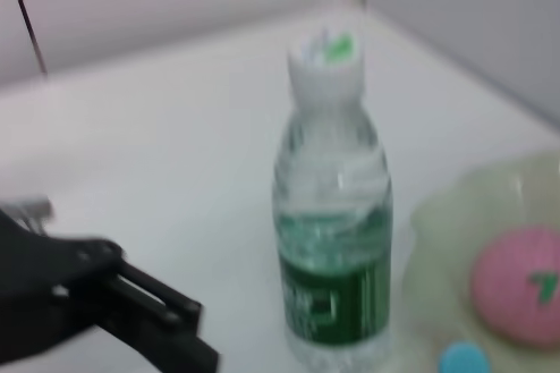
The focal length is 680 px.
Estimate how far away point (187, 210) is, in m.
0.511
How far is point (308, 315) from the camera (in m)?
0.351
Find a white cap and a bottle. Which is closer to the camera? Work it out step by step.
White cap: at (325, 62), depth ~ 27.7 cm
Bottle: at (332, 189), depth ~ 30.6 cm
Depths: 27.7 < 30.6
Answer: white cap
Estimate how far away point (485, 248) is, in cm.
38.8
